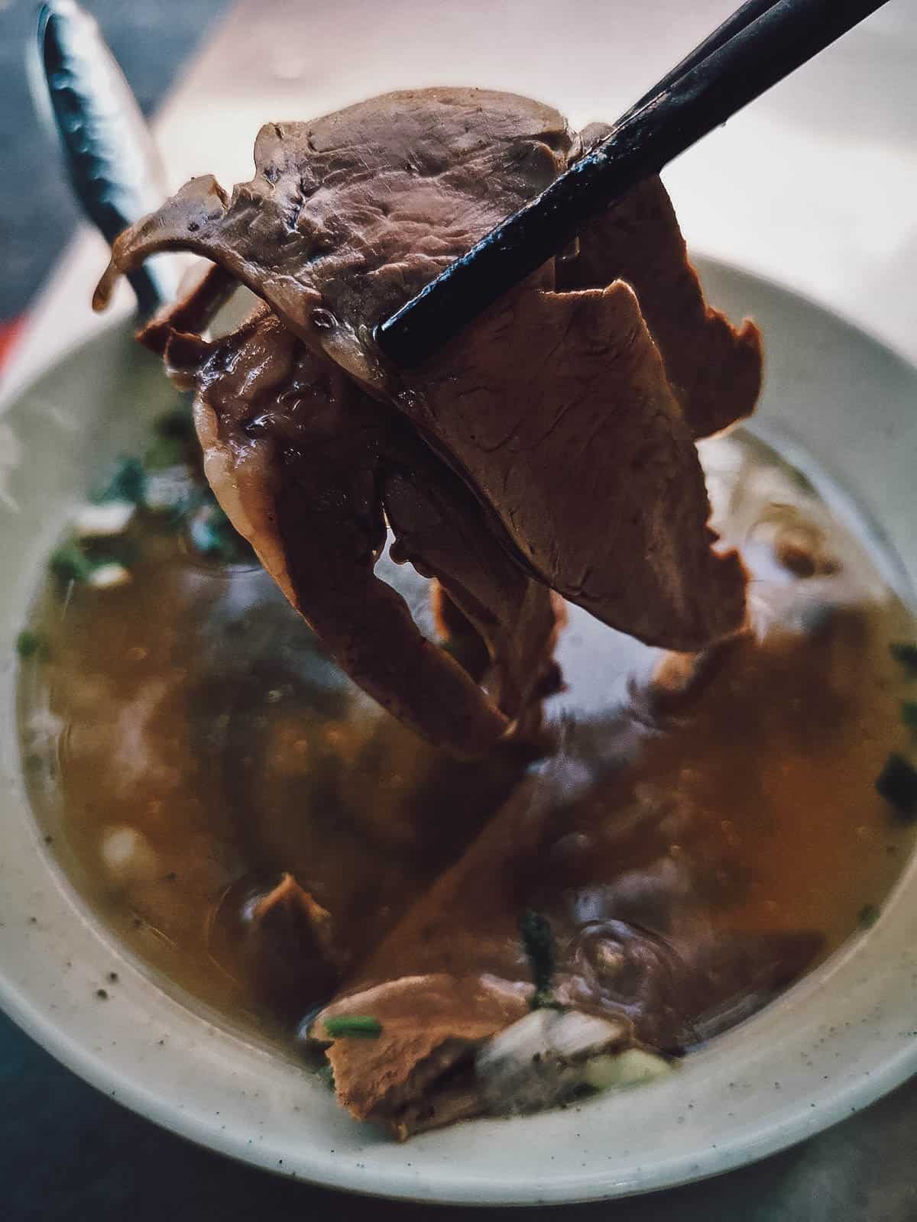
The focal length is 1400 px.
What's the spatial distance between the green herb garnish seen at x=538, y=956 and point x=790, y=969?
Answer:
3.5cm
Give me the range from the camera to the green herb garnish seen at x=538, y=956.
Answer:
19.9cm
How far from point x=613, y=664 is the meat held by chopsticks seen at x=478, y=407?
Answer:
7.8cm
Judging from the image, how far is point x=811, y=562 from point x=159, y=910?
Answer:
12.5cm
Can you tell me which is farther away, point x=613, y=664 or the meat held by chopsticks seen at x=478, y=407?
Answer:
point x=613, y=664
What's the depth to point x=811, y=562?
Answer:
24.7cm
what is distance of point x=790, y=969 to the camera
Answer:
19.6cm
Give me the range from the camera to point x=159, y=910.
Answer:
20.5cm
